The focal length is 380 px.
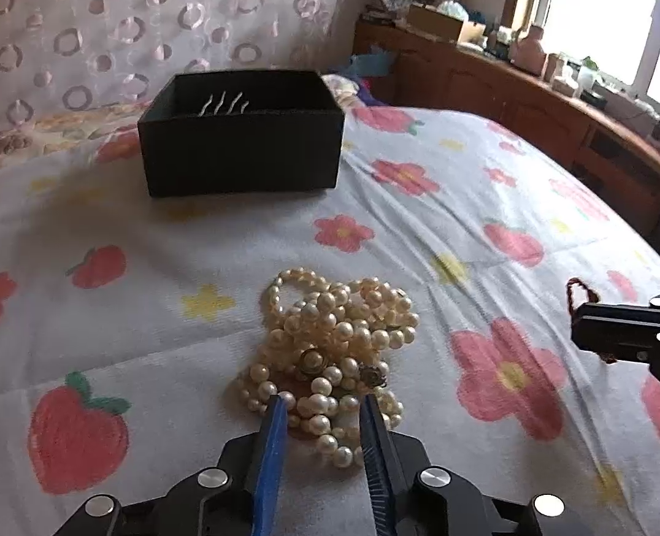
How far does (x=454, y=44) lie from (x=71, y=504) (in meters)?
1.907

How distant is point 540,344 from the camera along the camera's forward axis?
0.176m

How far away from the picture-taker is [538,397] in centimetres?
15.1

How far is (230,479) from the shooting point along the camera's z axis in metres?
0.069

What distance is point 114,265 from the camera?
0.598 ft

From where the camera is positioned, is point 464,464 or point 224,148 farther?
point 224,148

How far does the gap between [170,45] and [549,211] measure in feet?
6.463

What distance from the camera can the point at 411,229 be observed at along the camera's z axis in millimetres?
234

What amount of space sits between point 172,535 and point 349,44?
7.909 feet

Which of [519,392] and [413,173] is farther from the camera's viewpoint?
[413,173]

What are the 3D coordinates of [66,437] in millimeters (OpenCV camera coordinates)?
(-104, 63, 110)

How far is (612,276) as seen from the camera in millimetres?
238

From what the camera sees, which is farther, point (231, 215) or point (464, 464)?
point (231, 215)

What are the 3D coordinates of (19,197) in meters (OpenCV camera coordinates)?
(-0.253, -0.068, 0.230)

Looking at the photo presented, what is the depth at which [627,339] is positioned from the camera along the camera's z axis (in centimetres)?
13.3

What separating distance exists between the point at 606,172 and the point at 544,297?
120.9 centimetres

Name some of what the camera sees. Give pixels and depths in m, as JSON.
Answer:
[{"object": "bed", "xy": [141, 276], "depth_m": 0.179}]

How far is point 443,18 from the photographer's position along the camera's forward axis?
1.457 m
